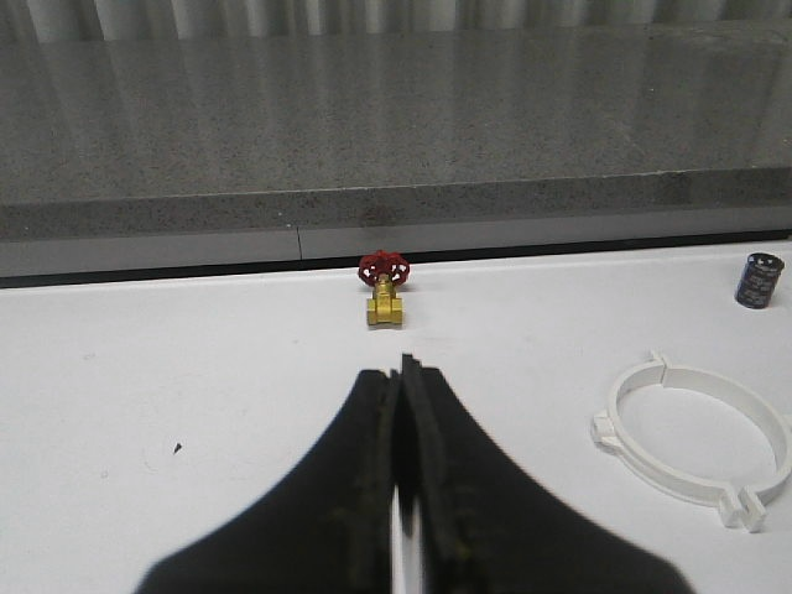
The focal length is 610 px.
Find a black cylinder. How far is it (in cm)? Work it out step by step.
Location: (762, 266)
Edges: (750, 308), (768, 254)
Apparent size = √((768 − 750)² + (308 − 254)²) = 57 px
True size ≈ 5.3 cm
Depth = focal length × true size ÷ apparent size = 610 × 5.3 ÷ 57 = 56.7 cm
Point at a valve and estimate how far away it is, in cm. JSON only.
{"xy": [384, 271], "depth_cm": 59.7}
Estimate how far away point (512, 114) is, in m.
0.740
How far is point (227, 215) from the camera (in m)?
0.601
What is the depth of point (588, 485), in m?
0.423
